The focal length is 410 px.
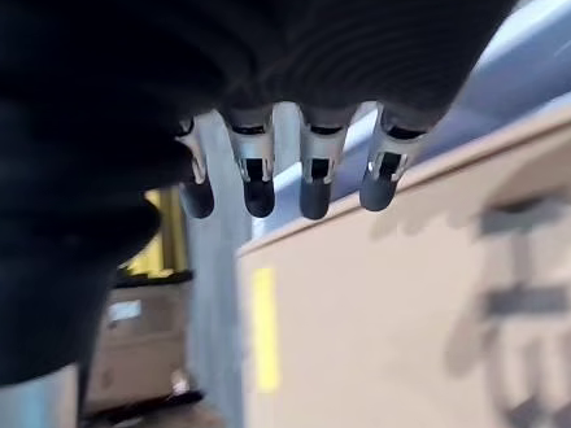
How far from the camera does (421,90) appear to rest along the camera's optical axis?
96 millimetres

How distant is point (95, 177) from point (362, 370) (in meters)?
0.292

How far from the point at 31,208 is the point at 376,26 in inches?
2.53

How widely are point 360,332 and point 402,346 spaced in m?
0.044

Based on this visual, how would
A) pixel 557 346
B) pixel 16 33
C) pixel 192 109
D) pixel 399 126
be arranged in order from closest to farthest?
1. pixel 16 33
2. pixel 192 109
3. pixel 399 126
4. pixel 557 346

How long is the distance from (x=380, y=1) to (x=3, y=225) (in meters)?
0.068

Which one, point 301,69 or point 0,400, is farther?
point 301,69

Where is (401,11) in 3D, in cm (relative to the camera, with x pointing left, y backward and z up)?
(-1.9, -7.6, 3.4)

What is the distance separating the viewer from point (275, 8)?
7.2cm

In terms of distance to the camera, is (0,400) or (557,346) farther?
(557,346)

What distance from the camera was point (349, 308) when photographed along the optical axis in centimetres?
32.6

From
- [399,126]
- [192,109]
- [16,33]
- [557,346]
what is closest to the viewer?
[16,33]

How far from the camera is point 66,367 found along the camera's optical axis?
0.079 metres

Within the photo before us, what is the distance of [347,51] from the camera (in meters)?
0.083

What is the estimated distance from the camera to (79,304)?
0.068 metres

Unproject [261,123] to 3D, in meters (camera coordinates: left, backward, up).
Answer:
(0.007, -0.125, 0.026)

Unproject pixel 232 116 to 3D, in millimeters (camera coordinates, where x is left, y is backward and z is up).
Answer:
(15, -118, 27)

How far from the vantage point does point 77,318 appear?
2.75 inches

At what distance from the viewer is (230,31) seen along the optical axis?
7.1cm

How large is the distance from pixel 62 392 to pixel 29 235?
0.150ft

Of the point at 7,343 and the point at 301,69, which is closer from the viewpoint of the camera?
the point at 7,343

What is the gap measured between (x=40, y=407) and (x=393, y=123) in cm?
11.0

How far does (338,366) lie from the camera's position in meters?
0.336
